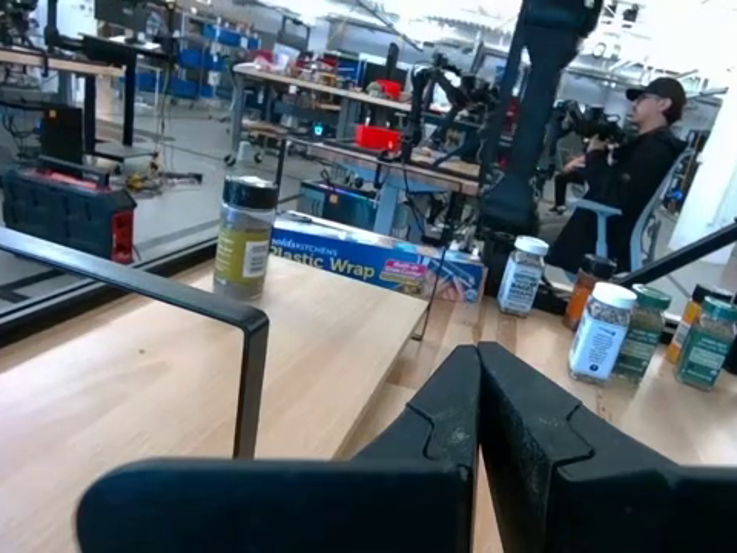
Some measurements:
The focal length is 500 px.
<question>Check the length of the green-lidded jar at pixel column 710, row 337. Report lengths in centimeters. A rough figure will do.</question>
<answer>11 cm.</answer>
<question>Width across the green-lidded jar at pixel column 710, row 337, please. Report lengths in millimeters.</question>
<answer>50 mm.</answer>
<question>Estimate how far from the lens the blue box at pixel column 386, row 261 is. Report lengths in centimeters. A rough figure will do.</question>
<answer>68 cm.</answer>
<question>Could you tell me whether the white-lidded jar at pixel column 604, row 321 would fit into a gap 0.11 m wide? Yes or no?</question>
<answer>Yes.</answer>
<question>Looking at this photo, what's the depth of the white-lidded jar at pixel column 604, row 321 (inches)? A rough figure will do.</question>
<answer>21 in.</answer>
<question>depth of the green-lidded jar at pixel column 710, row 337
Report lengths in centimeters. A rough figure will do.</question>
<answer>60 cm.</answer>
